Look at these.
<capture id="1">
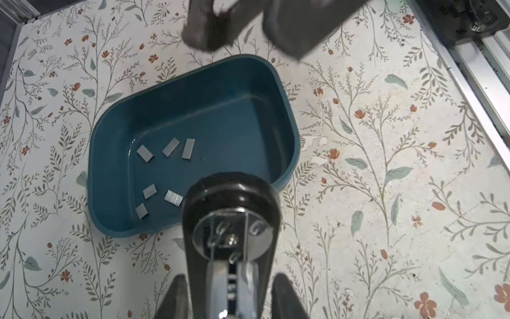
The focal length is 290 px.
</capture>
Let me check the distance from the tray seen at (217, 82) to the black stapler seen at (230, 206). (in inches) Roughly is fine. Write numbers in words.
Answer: Twelve inches.
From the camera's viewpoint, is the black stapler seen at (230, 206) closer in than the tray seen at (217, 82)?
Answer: Yes.
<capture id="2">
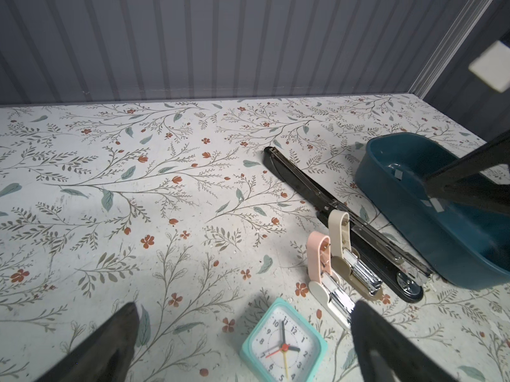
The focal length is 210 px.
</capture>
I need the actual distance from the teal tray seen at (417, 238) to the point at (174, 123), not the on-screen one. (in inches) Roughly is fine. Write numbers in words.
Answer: Eighteen inches.
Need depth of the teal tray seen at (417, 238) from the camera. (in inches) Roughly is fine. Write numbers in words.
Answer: Twelve inches.
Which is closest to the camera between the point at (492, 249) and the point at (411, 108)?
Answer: The point at (492, 249).
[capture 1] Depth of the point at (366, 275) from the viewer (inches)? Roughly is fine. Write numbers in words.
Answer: Twelve inches.
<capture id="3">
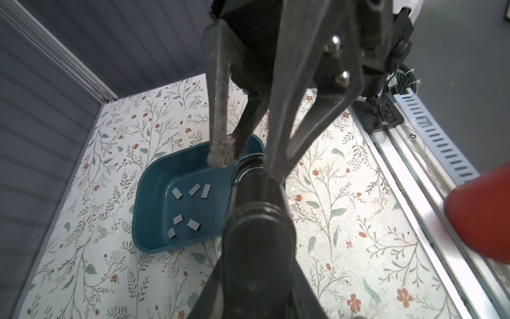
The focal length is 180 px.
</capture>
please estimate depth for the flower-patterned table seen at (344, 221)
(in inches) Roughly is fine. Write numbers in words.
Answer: Twelve inches.
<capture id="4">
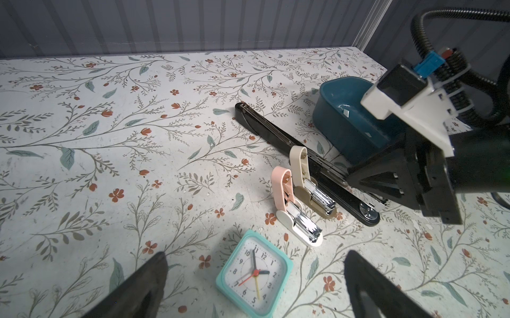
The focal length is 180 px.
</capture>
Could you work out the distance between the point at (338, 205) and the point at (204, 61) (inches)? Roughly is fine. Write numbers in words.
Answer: Seventeen inches.
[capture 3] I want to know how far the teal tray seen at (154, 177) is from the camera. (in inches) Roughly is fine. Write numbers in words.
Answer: Fourteen inches.
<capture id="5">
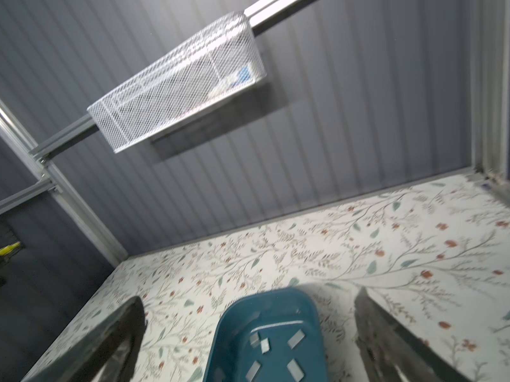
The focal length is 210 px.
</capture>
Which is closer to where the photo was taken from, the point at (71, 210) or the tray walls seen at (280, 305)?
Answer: The tray walls seen at (280, 305).
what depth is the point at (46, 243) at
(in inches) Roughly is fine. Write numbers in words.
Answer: Twenty-eight inches.
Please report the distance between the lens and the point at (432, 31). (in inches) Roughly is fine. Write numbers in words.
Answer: Sixteen inches.
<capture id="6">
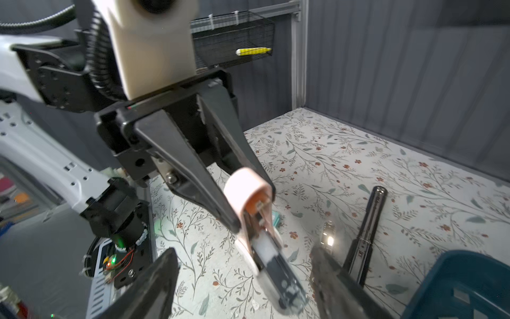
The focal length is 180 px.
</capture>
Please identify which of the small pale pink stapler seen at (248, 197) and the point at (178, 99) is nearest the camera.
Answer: The small pale pink stapler seen at (248, 197).
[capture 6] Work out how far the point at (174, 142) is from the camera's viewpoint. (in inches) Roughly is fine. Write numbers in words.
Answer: Four inches.
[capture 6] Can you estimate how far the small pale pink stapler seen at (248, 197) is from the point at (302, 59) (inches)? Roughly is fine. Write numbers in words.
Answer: Thirty-four inches.
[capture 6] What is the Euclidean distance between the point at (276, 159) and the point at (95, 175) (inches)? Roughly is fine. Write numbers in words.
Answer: Eighteen inches.
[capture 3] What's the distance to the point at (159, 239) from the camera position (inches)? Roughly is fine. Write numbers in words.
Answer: Thirteen inches.
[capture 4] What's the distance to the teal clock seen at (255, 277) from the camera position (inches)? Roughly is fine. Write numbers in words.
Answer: Seven inches.
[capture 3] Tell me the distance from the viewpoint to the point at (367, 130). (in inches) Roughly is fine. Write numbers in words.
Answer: Fourteen inches.
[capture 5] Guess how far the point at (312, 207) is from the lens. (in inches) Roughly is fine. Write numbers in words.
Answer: Twenty-five inches.
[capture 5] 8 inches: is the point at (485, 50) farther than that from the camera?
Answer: Yes.
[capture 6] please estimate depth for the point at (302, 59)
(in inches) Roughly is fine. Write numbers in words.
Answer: Thirty-one inches.
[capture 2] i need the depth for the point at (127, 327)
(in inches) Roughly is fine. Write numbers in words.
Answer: Three inches.
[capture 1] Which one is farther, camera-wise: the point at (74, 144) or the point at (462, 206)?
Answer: The point at (74, 144).
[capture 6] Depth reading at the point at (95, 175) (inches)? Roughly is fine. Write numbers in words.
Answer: Thirteen inches.
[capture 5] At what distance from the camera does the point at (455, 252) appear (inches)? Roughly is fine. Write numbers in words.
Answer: Fourteen inches.
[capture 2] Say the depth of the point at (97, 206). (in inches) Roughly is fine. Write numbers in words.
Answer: Eleven inches.
